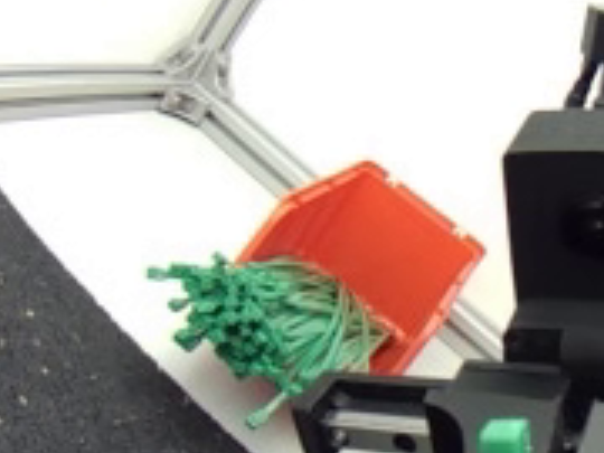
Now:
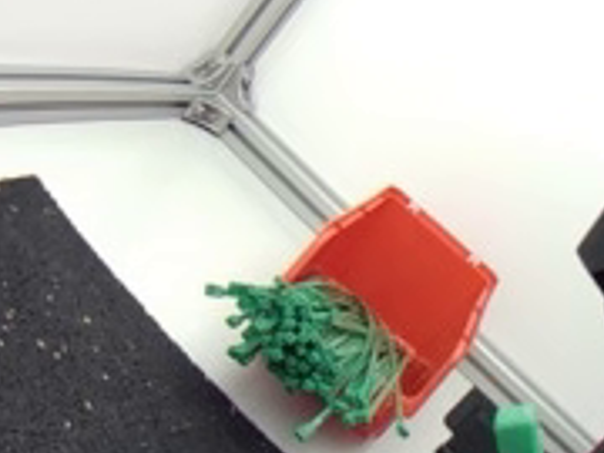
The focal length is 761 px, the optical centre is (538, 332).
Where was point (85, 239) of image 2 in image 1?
[36, 232]
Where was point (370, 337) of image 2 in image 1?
[338, 316]
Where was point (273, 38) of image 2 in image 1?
[245, 22]
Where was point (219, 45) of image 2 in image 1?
[192, 33]
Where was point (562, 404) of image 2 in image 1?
hidden
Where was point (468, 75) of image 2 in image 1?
[446, 41]
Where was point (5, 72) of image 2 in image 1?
out of view
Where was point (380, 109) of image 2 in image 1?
[359, 84]
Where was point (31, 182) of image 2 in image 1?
out of view
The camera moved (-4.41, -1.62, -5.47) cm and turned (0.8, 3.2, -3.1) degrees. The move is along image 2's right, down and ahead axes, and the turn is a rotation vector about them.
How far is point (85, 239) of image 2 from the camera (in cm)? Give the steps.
Match in image 1: (36, 232)
Lens distortion: too large to triangulate
Depth ~ 49.3 cm
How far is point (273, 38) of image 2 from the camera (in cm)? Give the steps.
Match in image 1: (245, 22)
Lens distortion: too large to triangulate
Depth ~ 82.4 cm
